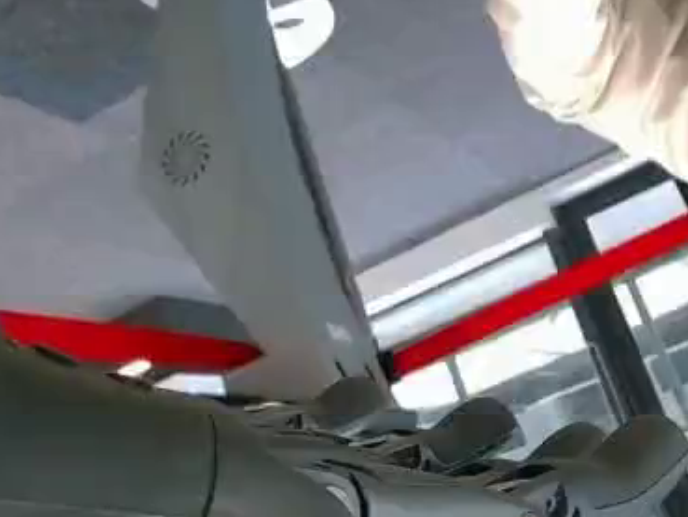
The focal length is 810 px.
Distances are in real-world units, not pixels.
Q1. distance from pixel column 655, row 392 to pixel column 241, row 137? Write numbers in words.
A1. two hundred sixty-six centimetres

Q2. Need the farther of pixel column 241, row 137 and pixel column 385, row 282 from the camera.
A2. pixel column 385, row 282

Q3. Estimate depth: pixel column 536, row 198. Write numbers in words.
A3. three hundred fifty-eight centimetres

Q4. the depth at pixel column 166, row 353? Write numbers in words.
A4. one hundred nineteen centimetres

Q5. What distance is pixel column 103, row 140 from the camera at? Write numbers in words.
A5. two hundred twenty-one centimetres

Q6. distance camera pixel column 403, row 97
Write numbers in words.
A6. two hundred forty-seven centimetres

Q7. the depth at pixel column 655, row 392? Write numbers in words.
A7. three hundred thirty-eight centimetres

